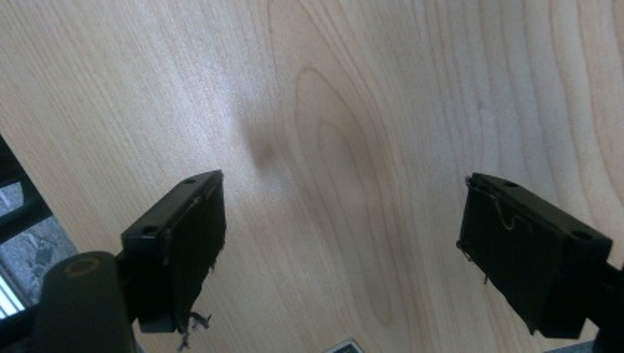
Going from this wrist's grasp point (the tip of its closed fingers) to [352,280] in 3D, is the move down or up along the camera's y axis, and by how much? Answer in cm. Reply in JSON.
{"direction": "down", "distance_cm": 4.2}

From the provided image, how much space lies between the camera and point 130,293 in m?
0.07

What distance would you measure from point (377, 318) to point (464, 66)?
12.0cm

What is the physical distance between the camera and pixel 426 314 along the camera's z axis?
0.16 meters

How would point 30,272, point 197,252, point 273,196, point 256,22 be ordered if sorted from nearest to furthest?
point 197,252
point 256,22
point 273,196
point 30,272

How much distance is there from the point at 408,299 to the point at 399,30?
0.12m

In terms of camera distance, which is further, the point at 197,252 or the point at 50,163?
the point at 50,163

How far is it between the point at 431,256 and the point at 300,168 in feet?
0.24

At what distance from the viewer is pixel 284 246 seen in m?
0.14

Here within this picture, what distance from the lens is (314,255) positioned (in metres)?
0.15

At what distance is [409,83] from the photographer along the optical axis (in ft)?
0.41

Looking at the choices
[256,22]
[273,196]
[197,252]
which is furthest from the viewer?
[273,196]

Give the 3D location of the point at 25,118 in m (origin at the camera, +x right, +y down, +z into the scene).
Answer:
(-0.114, -0.023, 0.127)

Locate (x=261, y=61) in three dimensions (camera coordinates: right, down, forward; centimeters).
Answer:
(-1.9, -4.4, 12.1)

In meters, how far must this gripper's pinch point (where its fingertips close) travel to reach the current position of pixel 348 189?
0.03

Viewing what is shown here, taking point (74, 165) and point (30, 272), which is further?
point (30, 272)

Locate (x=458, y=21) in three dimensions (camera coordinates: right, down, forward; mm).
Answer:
(54, -57, 117)

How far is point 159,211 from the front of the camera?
0.07 meters

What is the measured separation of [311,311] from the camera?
0.509 ft

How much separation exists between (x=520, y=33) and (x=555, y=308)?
0.10m

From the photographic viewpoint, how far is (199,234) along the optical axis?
0.265 ft

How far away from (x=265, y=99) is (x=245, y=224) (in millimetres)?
55

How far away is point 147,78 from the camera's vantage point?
123 mm

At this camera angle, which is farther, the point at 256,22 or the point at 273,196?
the point at 273,196

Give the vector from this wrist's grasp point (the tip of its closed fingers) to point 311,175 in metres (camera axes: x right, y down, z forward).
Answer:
(-0.009, -0.007, 0.022)

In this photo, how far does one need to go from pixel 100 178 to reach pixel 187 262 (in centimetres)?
8.8

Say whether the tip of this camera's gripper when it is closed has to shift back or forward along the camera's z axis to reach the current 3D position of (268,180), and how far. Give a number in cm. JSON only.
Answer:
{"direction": "forward", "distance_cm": 2.3}
